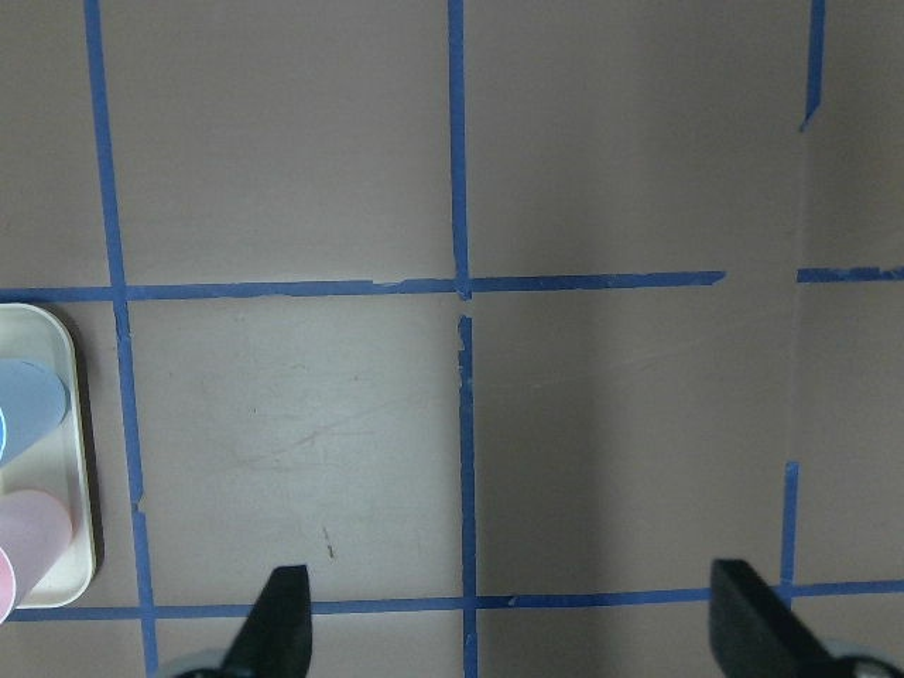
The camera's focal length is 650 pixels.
### does the cup at pixel [36, 523] fall within 190 millimeters of gripper tips
Options: No | Yes
No

